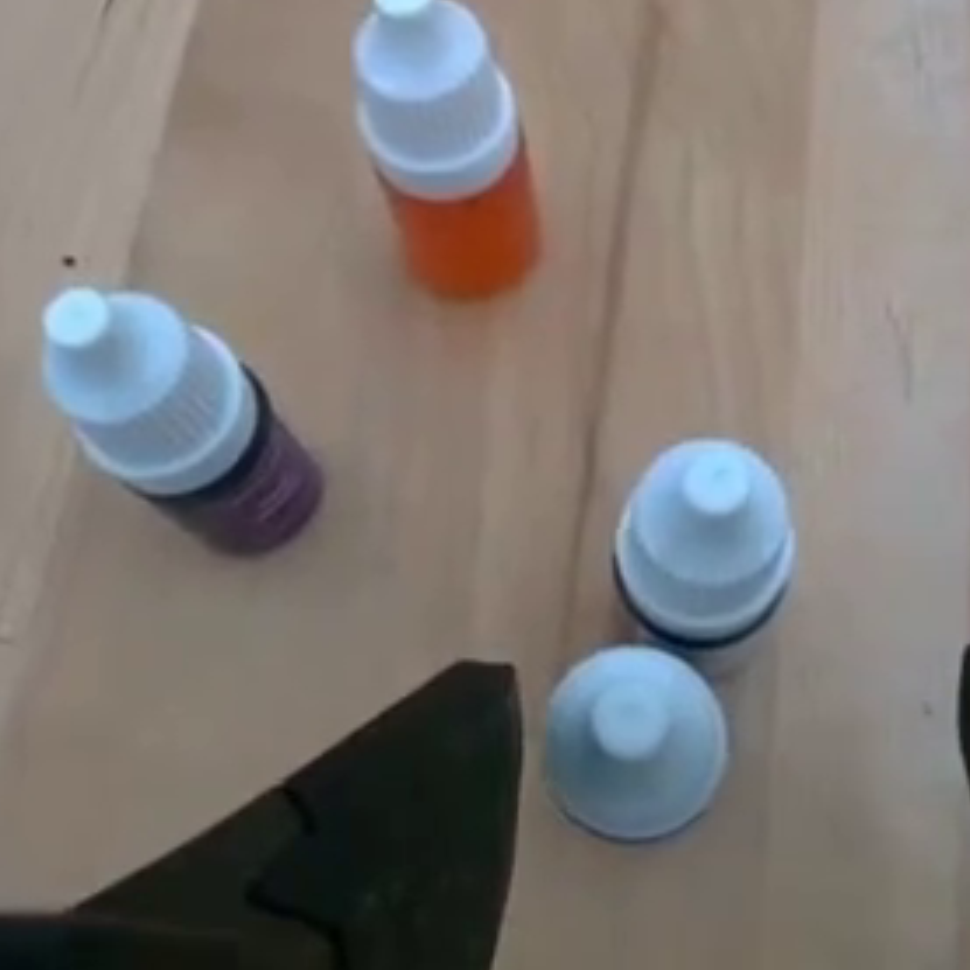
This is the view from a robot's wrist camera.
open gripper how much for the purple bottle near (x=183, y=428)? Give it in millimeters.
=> Best guess: 17 millimeters.
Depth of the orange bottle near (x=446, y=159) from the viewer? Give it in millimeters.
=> Around 128 millimeters.
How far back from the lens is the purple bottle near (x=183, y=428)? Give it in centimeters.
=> I'd say 11.4 centimeters.
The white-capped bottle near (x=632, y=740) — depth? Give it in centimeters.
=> I'd estimate 10.5 centimeters.
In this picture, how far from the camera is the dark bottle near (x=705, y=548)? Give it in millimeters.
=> The depth is 104 millimeters.
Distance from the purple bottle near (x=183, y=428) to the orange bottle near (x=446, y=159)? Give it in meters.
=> 0.042 meters
